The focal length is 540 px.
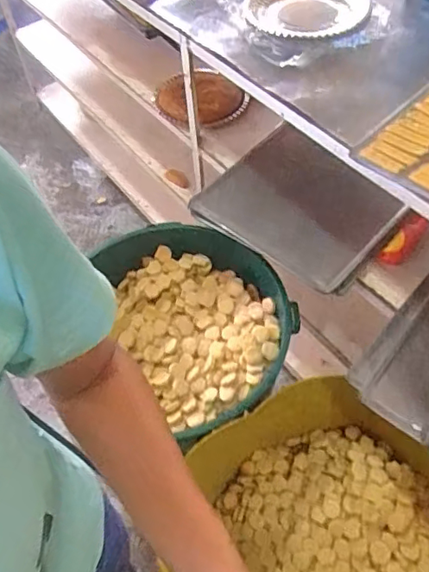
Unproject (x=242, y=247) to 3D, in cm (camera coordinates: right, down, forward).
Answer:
(5.3, -7.3, 101.7)

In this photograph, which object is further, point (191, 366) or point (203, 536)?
point (191, 366)

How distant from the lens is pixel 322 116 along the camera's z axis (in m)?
0.804

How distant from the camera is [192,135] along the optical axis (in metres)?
1.194

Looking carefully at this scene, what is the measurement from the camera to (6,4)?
77.26 inches

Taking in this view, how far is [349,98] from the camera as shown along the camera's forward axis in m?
0.825

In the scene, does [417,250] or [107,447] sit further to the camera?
[417,250]

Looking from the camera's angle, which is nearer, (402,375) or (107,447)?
(107,447)

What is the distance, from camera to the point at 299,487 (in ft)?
3.373

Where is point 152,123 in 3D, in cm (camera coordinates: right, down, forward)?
(-17.8, -46.5, 152.8)

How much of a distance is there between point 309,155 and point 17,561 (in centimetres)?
95.9

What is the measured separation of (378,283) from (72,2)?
1.286m

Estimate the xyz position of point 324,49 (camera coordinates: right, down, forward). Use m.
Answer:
(0.185, -0.399, 0.899)

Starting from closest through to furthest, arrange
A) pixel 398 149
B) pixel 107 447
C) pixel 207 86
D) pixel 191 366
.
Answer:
pixel 107 447, pixel 398 149, pixel 191 366, pixel 207 86

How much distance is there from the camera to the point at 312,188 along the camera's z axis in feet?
3.581

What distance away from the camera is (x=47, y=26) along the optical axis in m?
1.779

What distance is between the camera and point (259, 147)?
1191 mm

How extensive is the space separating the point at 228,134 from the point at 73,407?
3.114 ft

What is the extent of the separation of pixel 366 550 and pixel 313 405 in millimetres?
239

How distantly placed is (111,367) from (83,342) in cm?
10.4

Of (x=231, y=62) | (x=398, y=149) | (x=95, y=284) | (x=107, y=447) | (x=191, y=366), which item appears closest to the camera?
(x=95, y=284)

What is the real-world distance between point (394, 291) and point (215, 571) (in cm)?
65.2

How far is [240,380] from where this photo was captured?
0.981 meters
